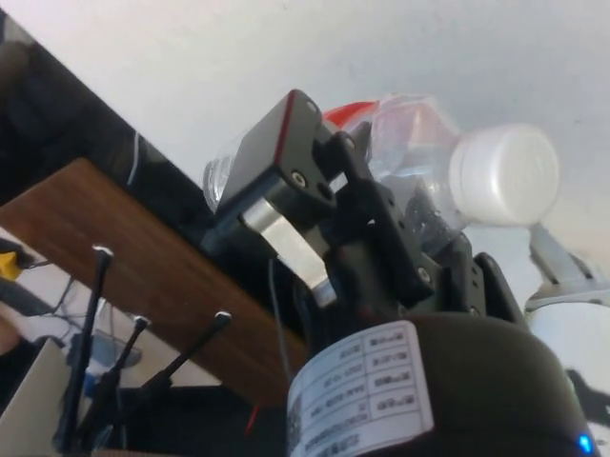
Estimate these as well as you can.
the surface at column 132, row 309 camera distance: 128.7 centimeters
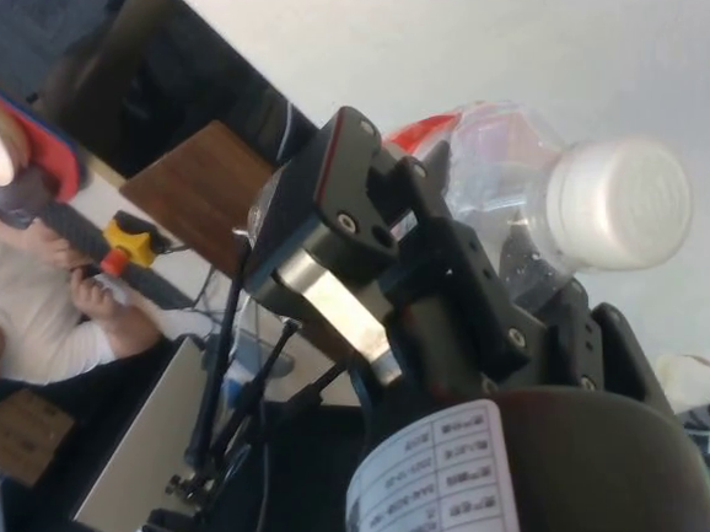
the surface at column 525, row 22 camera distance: 55.4 centimeters
